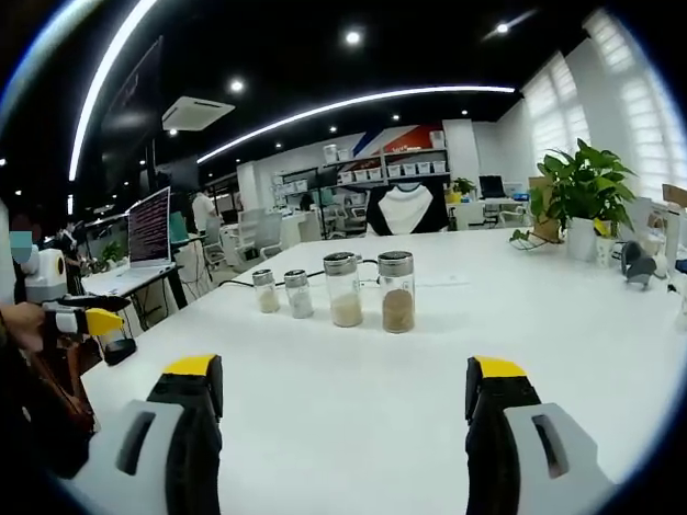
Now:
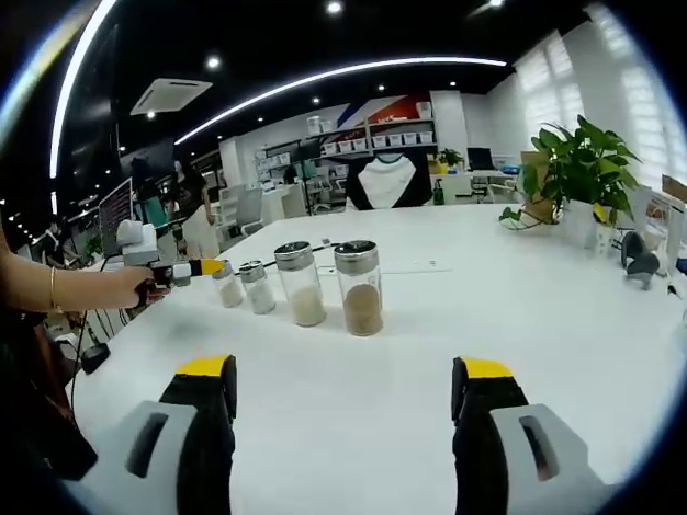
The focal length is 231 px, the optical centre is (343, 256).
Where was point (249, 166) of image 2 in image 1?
[266, 191]
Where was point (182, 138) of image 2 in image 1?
[202, 158]
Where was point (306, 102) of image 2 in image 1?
[323, 130]
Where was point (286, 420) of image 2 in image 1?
[336, 400]
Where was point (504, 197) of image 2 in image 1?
[514, 223]
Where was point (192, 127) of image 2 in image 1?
[212, 148]
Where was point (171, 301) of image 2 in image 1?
[203, 307]
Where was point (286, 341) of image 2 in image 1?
[328, 339]
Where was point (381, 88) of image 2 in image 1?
[395, 117]
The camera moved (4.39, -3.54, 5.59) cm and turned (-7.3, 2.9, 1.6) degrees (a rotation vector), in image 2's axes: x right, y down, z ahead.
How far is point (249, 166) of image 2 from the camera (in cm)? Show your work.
Match in image 1: (266, 191)
Lens distortion: too large to triangulate
Estimated depth ≈ 552.0 cm
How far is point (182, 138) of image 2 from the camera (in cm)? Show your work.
Match in image 1: (202, 158)
Lens distortion: too large to triangulate
Estimated depth ≈ 387.2 cm
